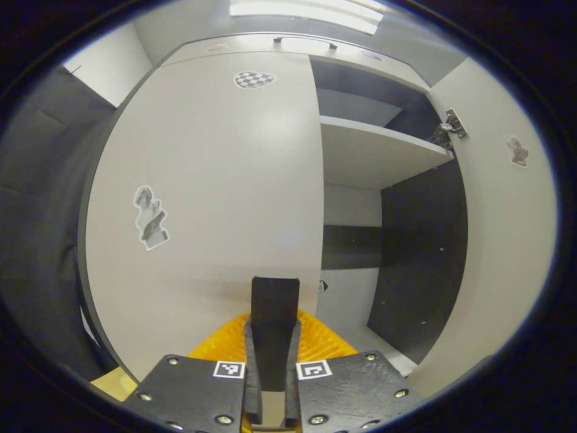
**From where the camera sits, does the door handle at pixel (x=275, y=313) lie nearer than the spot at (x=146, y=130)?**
Yep.

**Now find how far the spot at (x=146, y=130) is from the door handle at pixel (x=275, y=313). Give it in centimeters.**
~23.4 cm.

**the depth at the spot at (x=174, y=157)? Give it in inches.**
~5.8 in.

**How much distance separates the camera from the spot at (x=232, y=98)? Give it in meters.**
~0.163 m.

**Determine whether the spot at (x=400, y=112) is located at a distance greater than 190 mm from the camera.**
Yep.

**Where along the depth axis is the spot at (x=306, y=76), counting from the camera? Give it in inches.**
~7.1 in.

